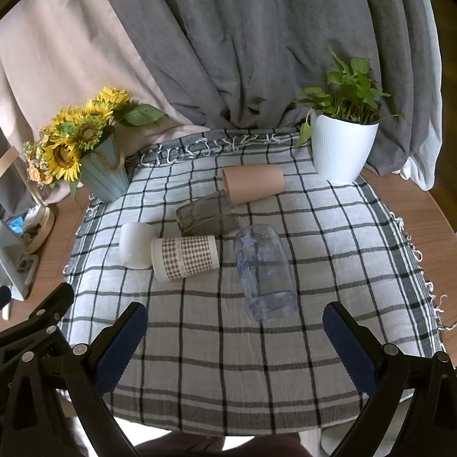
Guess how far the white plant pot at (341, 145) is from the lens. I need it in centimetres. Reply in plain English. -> The camera is separated from the white plant pot at (341, 145) by 33.1 cm.
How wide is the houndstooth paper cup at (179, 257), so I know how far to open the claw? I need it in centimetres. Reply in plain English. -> The width across the houndstooth paper cup at (179, 257) works out to 5.6 cm.
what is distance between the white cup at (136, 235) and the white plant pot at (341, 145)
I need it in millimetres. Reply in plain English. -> distance from the white cup at (136, 235) to the white plant pot at (341, 145) is roughly 387 mm
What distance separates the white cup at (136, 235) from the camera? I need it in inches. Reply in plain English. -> From where the picture was taken, the white cup at (136, 235) is about 12.6 in away.
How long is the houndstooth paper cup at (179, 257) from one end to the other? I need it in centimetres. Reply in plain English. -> Lengthwise, the houndstooth paper cup at (179, 257) comes in at around 9.2 cm.
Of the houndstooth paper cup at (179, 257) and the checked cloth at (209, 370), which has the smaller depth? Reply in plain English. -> Looking at the houndstooth paper cup at (179, 257) and the checked cloth at (209, 370), the camera sits closer to the checked cloth.
